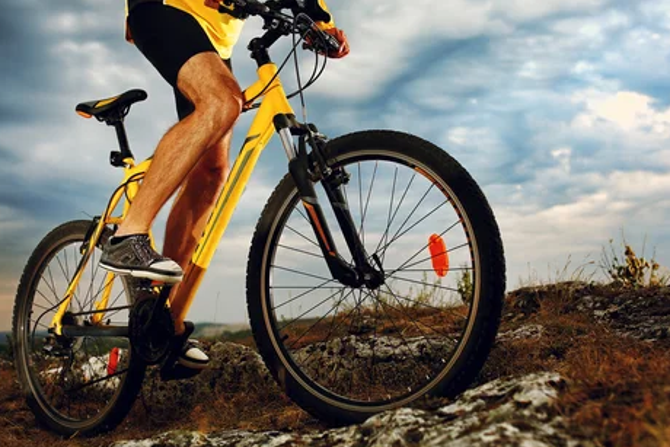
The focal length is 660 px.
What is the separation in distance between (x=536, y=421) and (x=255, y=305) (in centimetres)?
174

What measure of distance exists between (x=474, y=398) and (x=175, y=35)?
236 centimetres

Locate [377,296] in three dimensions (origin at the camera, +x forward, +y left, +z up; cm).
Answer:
(320, -21, -35)

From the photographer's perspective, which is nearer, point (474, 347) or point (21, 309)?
point (474, 347)

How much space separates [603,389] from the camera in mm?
2023

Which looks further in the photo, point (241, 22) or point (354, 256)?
point (241, 22)

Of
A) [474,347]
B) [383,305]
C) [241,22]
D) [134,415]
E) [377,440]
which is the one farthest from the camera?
[134,415]

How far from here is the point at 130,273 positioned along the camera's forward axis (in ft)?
11.1

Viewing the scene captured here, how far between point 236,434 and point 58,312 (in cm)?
220

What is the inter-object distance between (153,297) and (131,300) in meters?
0.51

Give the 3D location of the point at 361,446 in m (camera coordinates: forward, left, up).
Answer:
(2.22, -0.09, -0.74)

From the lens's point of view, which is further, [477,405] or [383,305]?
[383,305]

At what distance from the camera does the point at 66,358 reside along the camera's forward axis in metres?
4.65

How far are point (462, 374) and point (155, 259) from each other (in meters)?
1.62

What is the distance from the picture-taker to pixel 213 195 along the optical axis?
4.02 metres

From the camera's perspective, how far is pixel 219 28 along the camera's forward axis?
12.2ft

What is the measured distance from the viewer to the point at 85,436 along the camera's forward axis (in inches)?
172

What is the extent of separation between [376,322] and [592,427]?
3.01m

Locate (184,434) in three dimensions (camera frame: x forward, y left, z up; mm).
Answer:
(2984, 681, -952)

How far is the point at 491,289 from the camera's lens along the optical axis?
9.09 feet

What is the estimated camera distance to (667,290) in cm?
514

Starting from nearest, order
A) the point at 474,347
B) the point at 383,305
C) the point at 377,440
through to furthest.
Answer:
the point at 377,440 → the point at 474,347 → the point at 383,305

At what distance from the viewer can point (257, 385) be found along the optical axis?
479 centimetres
